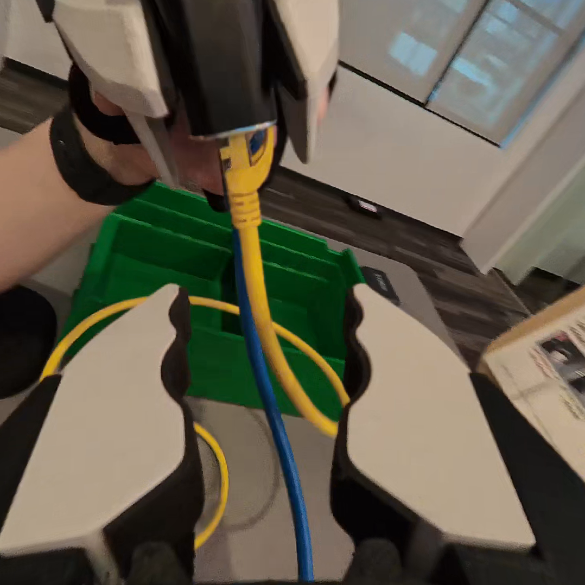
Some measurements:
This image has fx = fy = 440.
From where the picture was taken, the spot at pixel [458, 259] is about 343 cm away.
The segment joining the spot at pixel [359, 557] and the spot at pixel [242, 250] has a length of 9 cm.
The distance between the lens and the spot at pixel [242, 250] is 13 cm.
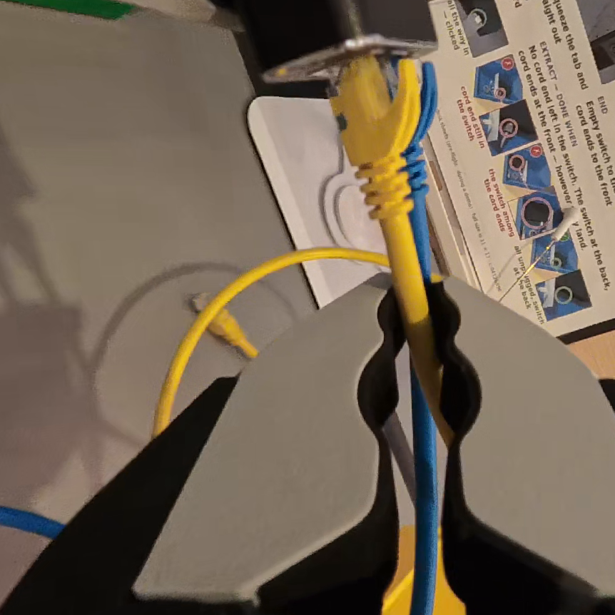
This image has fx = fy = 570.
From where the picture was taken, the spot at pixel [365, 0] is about 9 cm away.
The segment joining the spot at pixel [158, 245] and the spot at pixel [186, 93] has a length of 12 cm.
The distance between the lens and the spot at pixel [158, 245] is 39 cm.
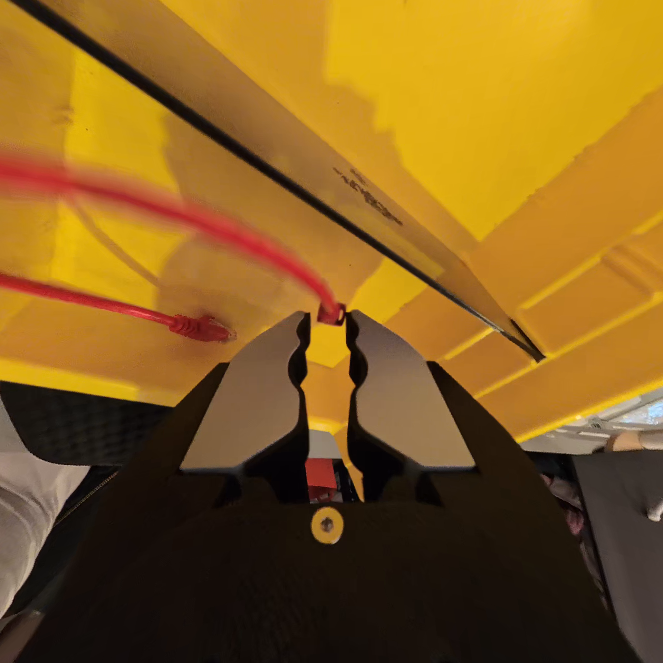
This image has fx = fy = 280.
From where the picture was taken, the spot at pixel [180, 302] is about 17 cm away.
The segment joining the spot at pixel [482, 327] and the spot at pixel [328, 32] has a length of 14 cm.
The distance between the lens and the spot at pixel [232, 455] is 7 cm.
